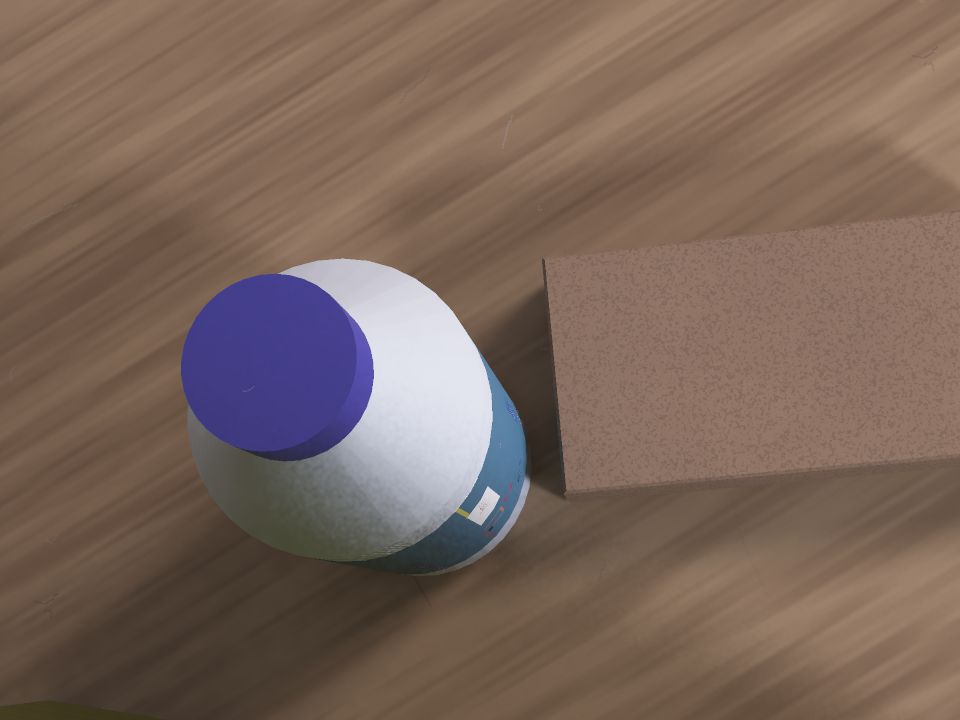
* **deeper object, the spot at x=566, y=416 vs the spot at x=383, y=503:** The spot at x=566, y=416
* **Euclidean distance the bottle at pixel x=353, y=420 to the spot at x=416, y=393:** 2.0 centimetres
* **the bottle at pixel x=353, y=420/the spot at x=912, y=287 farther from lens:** The spot at x=912, y=287
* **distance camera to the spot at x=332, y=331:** 20.8 centimetres
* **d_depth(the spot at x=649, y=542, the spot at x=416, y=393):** 10.3 centimetres
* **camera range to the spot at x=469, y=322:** 35.3 centimetres
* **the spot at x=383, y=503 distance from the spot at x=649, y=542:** 11.9 centimetres
